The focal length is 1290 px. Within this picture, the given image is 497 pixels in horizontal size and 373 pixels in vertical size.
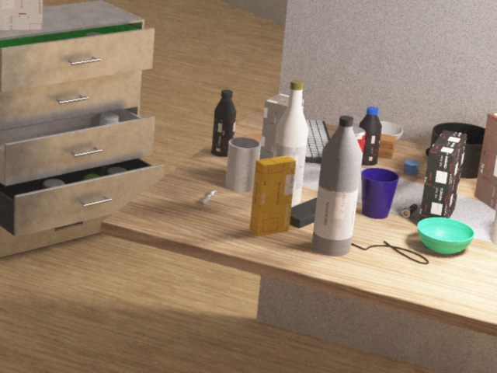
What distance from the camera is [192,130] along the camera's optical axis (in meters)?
5.839

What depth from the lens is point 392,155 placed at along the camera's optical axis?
3.477 m

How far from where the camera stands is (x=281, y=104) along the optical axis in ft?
10.416

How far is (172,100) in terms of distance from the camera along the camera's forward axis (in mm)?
6193

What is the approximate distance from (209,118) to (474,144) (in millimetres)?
2782

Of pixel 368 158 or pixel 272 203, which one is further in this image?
pixel 368 158

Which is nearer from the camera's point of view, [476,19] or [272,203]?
[272,203]

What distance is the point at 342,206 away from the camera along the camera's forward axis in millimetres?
2820

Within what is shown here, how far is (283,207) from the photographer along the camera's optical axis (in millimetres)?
2936

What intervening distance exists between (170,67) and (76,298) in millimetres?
2609

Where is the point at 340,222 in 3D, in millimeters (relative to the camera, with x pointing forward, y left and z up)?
(2835, -202, -79)

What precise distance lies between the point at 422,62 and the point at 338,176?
1032mm

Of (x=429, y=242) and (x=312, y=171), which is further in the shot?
(x=312, y=171)

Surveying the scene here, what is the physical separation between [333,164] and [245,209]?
353 millimetres

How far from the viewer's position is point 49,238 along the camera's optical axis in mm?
4585

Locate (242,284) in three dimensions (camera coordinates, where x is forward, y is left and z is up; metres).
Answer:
(4.465, 0.020, -0.337)

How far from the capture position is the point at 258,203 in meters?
2.900
